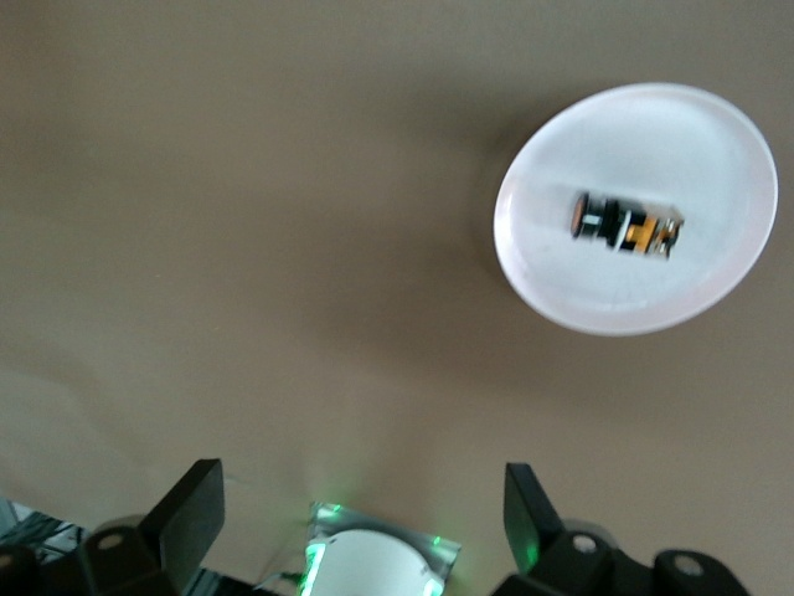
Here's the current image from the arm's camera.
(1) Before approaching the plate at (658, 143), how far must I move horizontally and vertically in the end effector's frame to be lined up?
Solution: right by 0.189 metres, up by 0.147 metres
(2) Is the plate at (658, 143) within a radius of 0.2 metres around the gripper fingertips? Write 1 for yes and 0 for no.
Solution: 0
